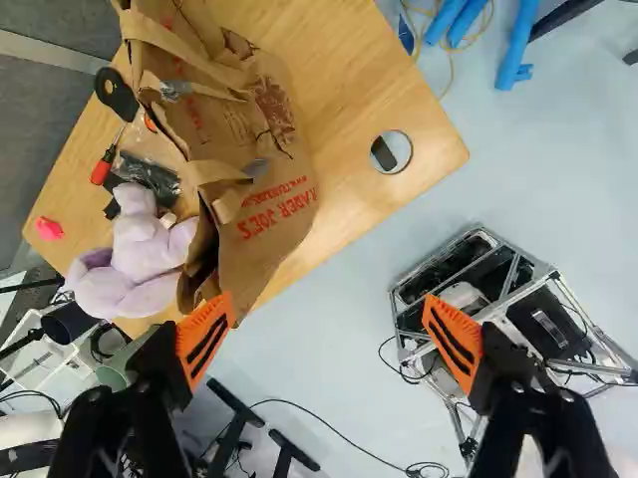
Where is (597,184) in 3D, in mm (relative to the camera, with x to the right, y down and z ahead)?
(1193, -284, 1022)

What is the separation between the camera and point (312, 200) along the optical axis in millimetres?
455

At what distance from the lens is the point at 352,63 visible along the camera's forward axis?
0.41 meters

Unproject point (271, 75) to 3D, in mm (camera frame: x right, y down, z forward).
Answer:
(-95, -286, 389)

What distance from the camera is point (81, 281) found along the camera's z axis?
0.47 m

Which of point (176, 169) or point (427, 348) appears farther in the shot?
point (427, 348)

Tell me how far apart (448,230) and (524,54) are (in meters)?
0.76

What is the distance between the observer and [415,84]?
0.41 meters

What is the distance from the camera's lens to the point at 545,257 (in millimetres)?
1169

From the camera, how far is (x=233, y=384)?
6.148 feet

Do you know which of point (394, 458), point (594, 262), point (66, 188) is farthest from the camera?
point (394, 458)

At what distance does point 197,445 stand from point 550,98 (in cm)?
356.7

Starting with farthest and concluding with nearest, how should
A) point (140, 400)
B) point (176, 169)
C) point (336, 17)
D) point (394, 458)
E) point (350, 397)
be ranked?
point (394, 458), point (350, 397), point (176, 169), point (336, 17), point (140, 400)

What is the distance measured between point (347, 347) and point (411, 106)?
146.2 centimetres

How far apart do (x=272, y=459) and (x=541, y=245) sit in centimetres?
269.3

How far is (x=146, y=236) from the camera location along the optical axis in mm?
476

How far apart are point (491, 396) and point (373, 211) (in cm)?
42.7

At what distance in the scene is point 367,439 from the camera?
6.185 feet

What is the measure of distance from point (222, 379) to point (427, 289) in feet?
5.63

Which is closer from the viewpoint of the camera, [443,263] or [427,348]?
[427,348]

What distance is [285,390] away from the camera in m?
1.81

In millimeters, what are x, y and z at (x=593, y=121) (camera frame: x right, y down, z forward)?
(1097, -526, 943)

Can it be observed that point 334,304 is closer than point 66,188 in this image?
No
